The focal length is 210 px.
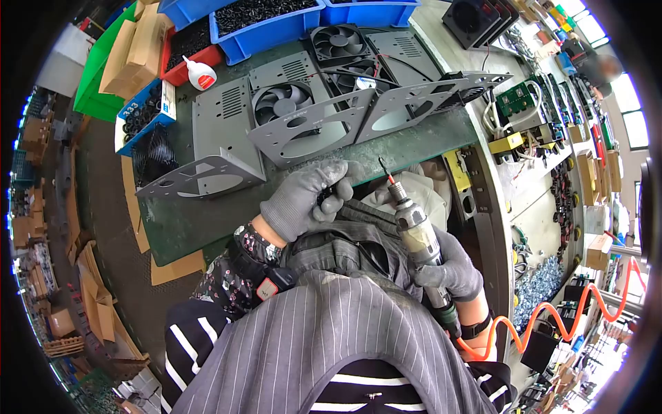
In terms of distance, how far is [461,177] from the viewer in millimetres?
408

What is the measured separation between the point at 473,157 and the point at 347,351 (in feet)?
1.432

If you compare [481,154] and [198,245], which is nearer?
[198,245]

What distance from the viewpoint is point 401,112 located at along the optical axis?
1.022ft

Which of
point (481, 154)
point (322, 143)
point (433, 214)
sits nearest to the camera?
point (322, 143)

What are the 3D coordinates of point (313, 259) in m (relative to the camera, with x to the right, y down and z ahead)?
(-0.033, 0.079, 0.358)

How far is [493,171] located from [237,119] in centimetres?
49.6

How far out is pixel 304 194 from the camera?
0.242 metres

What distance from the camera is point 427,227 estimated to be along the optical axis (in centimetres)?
23.5

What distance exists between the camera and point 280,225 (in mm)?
245

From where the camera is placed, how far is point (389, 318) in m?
0.191

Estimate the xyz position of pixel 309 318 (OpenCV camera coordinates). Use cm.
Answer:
(-2.4, 10.7, 19.7)

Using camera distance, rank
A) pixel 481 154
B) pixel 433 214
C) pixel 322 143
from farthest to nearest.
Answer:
pixel 433 214
pixel 481 154
pixel 322 143

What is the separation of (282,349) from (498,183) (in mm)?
470

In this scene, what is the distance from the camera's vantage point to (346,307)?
19.5cm

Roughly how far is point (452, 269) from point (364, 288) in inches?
4.28

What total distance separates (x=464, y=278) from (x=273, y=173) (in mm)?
304

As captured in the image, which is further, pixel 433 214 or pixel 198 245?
pixel 433 214

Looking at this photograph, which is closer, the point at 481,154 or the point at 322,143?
the point at 322,143

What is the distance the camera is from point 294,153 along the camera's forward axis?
0.304 meters

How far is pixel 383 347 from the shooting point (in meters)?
0.181

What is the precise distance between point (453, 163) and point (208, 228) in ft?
1.649

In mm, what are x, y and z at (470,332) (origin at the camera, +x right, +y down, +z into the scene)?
(231, 200, 258)
